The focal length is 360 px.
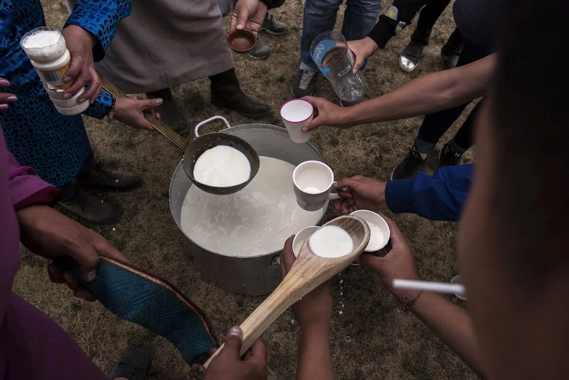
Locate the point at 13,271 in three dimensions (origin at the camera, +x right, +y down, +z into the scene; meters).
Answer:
(-0.63, 0.19, 0.85)

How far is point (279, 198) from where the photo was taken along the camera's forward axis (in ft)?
7.11

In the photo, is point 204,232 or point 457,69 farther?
point 204,232

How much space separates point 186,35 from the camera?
2242mm

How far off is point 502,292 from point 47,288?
2466mm

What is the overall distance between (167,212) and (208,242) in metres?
0.54

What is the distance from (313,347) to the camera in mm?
1225

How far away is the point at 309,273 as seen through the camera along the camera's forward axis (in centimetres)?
121

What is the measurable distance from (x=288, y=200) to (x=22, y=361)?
4.73 ft

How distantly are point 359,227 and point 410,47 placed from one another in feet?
7.65

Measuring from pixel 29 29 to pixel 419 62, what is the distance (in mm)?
2824

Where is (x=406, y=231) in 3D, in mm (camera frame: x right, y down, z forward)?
(783, 264, 2326)

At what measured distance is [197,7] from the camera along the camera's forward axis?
2.12 metres

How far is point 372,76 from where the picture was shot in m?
3.06

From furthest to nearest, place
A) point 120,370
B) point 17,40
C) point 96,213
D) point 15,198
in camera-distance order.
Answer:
point 96,213, point 120,370, point 17,40, point 15,198

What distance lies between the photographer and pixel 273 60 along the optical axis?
10.5 ft

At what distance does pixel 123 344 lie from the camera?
1996 mm

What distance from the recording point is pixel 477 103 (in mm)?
2656

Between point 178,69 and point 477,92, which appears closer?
point 477,92

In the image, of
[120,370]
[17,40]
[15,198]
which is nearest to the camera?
[15,198]

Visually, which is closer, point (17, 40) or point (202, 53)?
point (17, 40)

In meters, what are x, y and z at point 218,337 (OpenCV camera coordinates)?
(-0.37, 0.82, 2.01)

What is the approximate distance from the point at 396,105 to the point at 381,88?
1.39 meters
